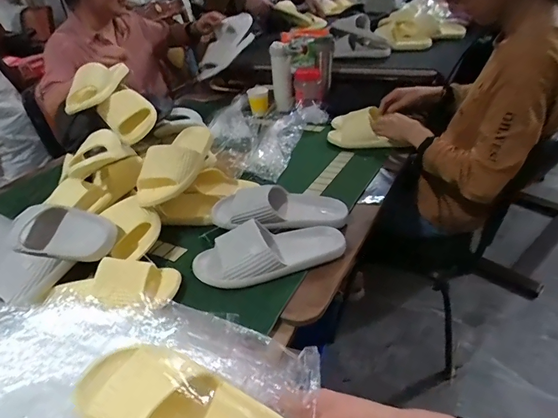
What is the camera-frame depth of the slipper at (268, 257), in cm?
68.0
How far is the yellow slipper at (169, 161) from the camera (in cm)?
81.6
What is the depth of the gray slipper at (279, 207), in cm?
77.4
